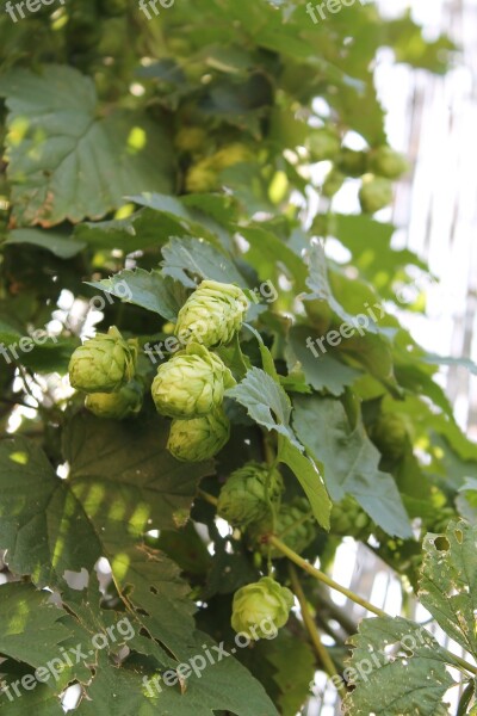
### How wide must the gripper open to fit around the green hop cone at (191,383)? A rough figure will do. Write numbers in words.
Three centimetres

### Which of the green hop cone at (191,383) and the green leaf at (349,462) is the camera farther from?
The green leaf

